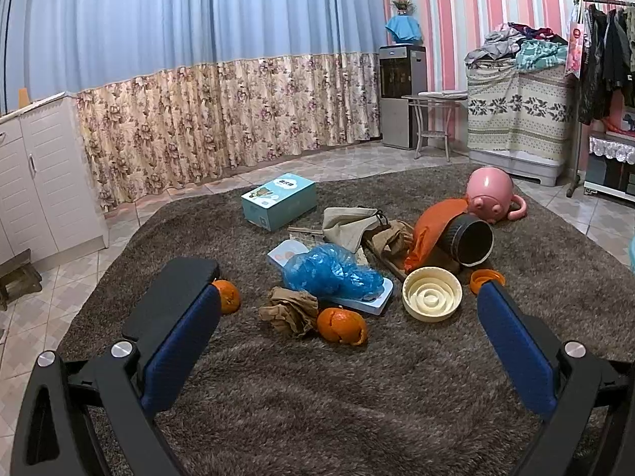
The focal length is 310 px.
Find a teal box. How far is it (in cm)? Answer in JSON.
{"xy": [279, 201], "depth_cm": 48.0}
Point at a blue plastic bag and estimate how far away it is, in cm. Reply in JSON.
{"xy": [330, 275], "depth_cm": 30.6}
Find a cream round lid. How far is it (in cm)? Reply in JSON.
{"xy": [432, 293], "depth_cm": 31.4}
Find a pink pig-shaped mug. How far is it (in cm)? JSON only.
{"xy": [492, 204], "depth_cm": 43.9}
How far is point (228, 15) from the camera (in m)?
2.11
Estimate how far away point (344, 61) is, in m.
2.86
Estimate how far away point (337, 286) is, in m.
0.31
